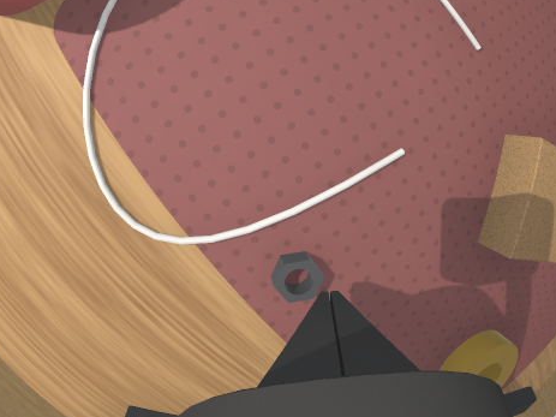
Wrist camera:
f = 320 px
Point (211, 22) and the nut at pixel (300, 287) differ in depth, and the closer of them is point (211, 22).
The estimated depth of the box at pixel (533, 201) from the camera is 4.8 inches.
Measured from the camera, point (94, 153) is 4.6 inches away.
